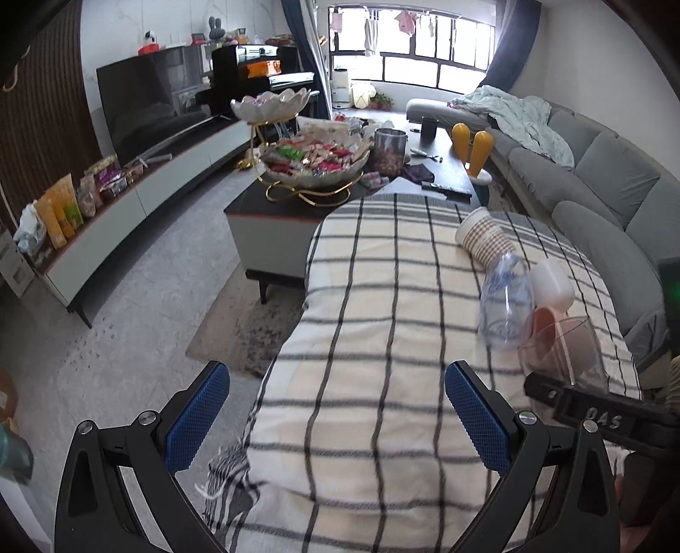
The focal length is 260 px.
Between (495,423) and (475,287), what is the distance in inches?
12.08

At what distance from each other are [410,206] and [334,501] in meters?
0.467

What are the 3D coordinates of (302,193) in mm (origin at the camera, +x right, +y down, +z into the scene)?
(-86, -234, 610)

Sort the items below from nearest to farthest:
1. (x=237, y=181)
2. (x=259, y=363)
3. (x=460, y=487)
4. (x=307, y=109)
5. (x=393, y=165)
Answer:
(x=460, y=487) < (x=393, y=165) < (x=259, y=363) < (x=237, y=181) < (x=307, y=109)

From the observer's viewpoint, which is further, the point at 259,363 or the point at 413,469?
the point at 259,363

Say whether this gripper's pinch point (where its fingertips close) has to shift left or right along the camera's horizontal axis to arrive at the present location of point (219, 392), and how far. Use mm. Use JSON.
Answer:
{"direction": "left", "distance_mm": 48}

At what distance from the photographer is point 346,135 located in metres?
0.678

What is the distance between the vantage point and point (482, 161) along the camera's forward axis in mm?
1080

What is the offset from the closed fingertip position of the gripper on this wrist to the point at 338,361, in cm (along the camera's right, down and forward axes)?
(0.2, 4.1, 13.4)

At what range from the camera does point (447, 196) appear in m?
0.676

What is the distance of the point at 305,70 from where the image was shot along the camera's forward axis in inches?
94.47

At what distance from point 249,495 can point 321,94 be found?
3.455 meters

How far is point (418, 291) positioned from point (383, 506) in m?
0.254

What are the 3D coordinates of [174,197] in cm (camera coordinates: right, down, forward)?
(-100.2, -56.6, 131.3)

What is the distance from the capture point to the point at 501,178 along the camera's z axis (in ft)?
5.304

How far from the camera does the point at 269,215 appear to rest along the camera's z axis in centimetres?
61.6

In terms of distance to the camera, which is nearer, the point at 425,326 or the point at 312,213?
the point at 425,326

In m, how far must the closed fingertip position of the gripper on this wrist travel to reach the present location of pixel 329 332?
0.157

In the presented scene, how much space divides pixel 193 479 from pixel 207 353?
0.438m

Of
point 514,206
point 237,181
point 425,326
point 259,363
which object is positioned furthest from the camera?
point 237,181

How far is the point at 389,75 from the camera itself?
10.940ft

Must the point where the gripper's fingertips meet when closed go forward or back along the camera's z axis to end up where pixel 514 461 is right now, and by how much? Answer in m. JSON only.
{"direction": "back", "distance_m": 0.085}

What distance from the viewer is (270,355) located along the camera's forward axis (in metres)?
0.810

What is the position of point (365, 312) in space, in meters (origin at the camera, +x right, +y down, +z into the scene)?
(0.033, 0.027, 0.305)

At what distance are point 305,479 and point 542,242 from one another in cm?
55.7

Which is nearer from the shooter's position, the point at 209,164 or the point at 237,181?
the point at 209,164

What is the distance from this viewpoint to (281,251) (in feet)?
2.286
